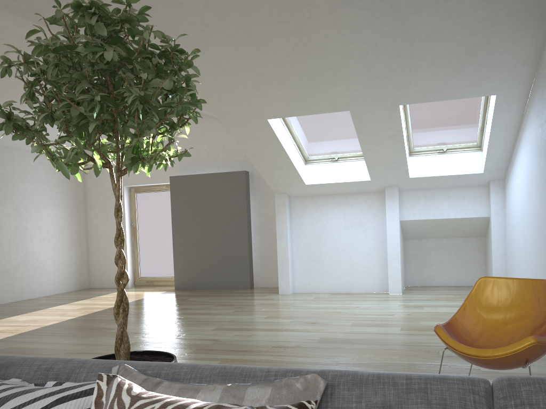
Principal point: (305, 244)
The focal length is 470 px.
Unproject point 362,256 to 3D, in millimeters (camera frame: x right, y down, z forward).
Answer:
(935, 210, 7821)

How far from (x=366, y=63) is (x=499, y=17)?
4.26ft

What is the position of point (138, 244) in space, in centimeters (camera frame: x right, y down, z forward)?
(-358, 1, 1017)

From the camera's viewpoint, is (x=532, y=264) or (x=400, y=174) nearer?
(x=532, y=264)

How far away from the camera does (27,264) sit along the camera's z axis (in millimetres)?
8748

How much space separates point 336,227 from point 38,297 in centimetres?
577

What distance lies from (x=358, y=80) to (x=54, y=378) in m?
4.48

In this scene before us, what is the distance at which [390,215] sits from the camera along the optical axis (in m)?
7.51

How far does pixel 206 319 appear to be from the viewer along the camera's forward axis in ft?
19.5

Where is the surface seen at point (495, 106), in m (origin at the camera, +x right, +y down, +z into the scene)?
(2.17, -1.58, 5.42)

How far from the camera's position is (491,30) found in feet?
14.3

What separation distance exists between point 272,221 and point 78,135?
24.1 ft

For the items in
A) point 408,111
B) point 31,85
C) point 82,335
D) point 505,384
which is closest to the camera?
point 505,384

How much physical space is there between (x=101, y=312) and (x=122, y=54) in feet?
19.6

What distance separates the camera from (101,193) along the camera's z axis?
10.1 meters

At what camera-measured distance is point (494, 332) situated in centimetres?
297

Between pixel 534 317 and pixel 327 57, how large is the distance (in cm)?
328

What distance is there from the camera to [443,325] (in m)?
2.89

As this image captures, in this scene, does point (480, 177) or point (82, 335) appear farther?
point (480, 177)

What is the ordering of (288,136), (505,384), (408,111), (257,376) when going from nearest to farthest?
(505,384) → (257,376) → (408,111) → (288,136)

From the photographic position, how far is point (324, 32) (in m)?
4.51

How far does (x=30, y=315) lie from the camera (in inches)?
270

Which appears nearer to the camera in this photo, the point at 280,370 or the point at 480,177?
the point at 280,370
